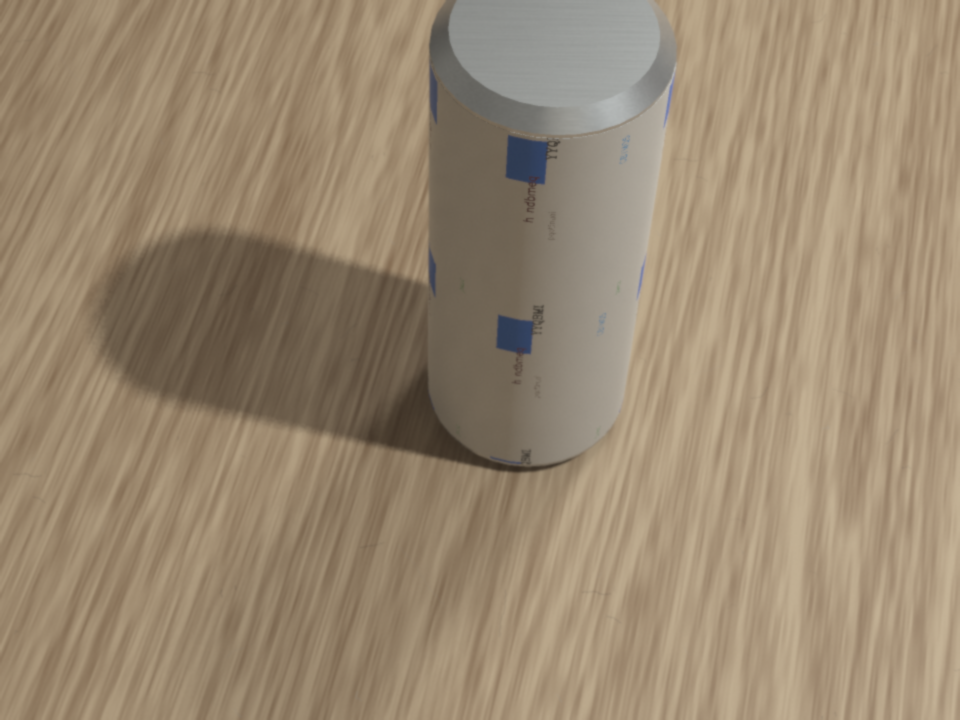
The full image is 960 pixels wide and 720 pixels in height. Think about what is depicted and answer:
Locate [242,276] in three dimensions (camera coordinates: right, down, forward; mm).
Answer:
(-68, -24, 510)

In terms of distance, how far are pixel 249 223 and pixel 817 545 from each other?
187mm

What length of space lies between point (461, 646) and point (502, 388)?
65 mm

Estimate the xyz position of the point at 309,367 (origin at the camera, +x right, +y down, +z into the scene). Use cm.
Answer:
(-4.7, 0.2, 49.2)

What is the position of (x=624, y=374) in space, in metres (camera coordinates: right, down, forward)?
(0.037, 0.004, 0.464)

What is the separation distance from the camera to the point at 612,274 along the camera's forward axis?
0.41 m

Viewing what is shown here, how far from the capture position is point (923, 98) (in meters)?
0.56

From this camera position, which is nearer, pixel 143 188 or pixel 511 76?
pixel 511 76

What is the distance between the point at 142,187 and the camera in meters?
0.53

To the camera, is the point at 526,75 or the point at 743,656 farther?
the point at 743,656

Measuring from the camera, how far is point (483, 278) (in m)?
0.41

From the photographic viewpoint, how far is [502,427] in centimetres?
45.7

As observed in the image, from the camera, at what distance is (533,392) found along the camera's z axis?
443mm

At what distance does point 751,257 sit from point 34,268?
8.09 inches

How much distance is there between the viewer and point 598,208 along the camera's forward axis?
39.0 cm

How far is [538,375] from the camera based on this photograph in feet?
1.43

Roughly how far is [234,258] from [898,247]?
0.19 meters

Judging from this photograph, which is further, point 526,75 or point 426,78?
point 426,78

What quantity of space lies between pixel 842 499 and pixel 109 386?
0.20 meters

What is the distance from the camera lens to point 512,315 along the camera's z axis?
16.49 inches

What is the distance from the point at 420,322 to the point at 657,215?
8.0 cm

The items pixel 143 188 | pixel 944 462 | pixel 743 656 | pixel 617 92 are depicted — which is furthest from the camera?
pixel 143 188

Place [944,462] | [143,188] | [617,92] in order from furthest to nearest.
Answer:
[143,188] → [944,462] → [617,92]
